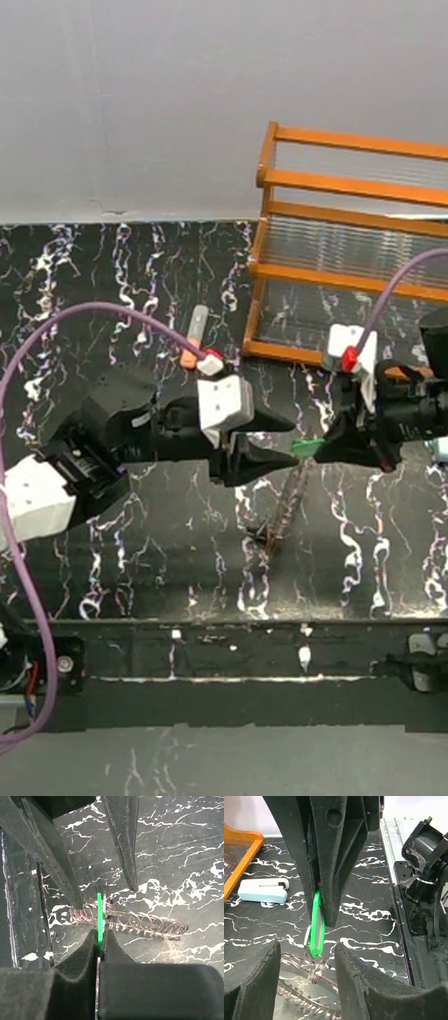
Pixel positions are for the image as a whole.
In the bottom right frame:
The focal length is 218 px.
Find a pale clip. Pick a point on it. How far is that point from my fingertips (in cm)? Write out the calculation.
Where the fingertips would meet: pixel (306, 944), depth ~ 14.9 cm
Pale clip: pixel (263, 891), depth ~ 45.3 cm
Forward = object depth - fingertip depth = 45.3 - 14.9 = 30.4 cm
Right of the fingertips ~ -9.5 cm
Down from the fingertips ~ -7.5 cm
Total distance = sqrt(forward**2 + right**2 + down**2) = sqrt(30.4**2 + (-9.5)**2 + (-7.5)**2) = 32.7 cm
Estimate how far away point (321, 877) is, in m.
0.138
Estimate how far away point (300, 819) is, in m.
0.119
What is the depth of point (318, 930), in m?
0.147
